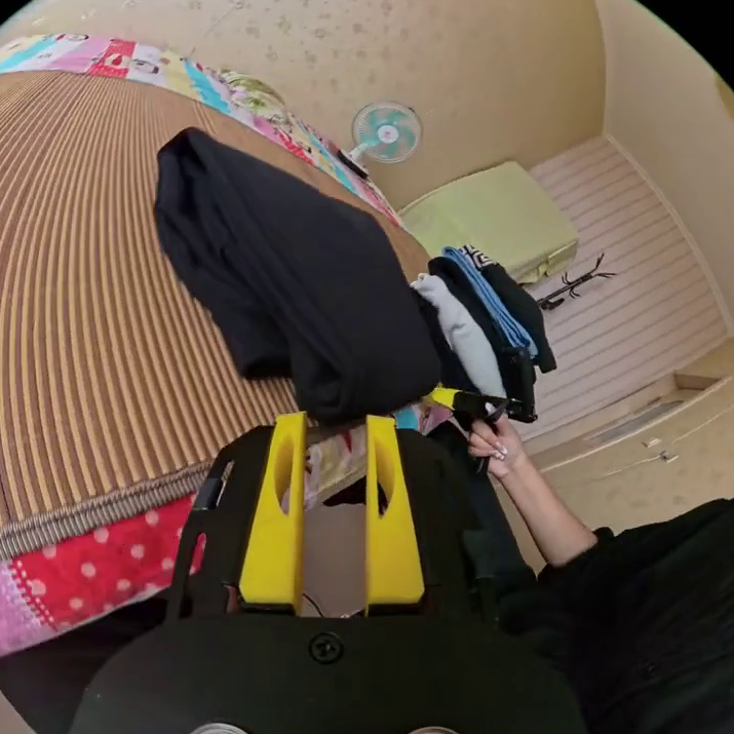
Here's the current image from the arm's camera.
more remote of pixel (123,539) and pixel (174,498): Pixel (174,498)
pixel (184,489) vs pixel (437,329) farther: Pixel (437,329)
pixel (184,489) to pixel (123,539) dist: 44 millimetres
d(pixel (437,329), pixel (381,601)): 556 millimetres
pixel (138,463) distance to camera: 115 millimetres
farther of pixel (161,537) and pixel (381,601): Pixel (161,537)
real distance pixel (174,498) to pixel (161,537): 23 millimetres
